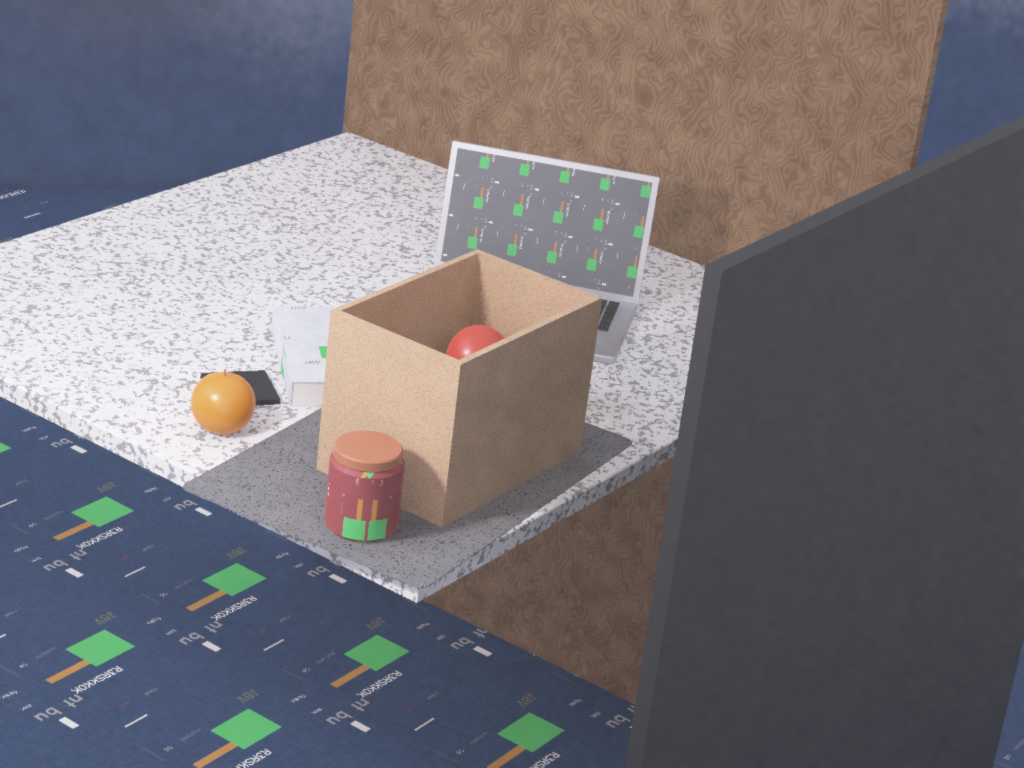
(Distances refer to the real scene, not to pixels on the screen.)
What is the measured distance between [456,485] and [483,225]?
0.772m

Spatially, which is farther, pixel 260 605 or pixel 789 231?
pixel 260 605

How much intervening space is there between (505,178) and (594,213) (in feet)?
0.469

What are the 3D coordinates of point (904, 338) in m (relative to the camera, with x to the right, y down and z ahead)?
(0.466, -0.054, 2.841)

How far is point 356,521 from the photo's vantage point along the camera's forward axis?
283.9 centimetres

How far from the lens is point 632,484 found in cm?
398.3

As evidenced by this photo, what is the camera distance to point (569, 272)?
358.0 cm

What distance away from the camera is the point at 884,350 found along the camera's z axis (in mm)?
2804

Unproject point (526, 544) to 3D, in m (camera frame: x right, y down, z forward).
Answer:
(0.025, 0.279, 4.164)

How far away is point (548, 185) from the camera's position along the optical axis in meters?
3.559

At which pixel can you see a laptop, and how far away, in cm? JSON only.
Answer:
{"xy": [554, 225], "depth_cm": 357.0}

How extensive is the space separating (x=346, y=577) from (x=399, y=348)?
5.209 feet

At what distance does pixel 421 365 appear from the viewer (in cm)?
285.5

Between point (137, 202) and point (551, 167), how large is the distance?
67.2cm

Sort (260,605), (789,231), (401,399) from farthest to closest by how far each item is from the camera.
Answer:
(260,605) > (401,399) > (789,231)

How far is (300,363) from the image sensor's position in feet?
10.496

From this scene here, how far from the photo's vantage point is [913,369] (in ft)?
9.506

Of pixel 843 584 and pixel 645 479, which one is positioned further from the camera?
pixel 645 479
